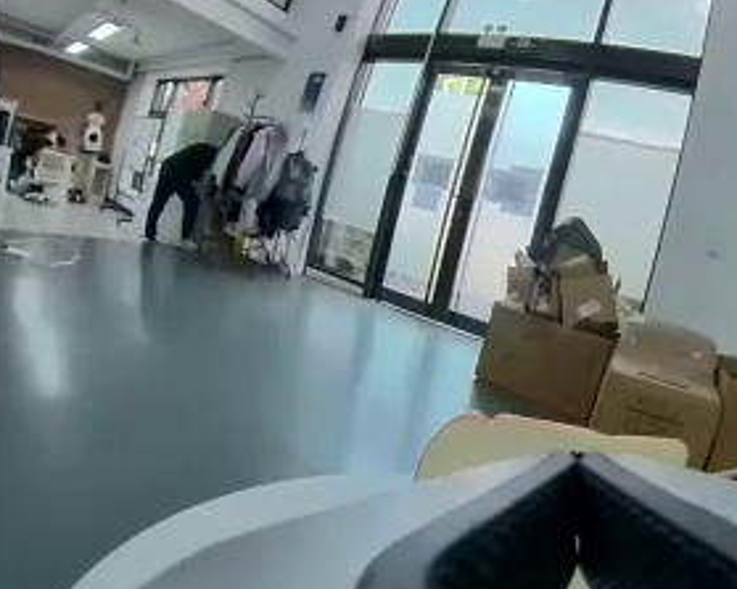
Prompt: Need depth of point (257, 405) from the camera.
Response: About 6.6 ft

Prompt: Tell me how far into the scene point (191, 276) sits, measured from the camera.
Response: About 12.4 ft

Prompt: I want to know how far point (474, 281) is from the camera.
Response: About 11.4 ft

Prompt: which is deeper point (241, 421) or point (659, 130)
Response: Point (659, 130)

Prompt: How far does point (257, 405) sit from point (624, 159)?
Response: About 9.8 ft

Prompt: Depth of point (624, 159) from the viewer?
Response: About 8.4 ft

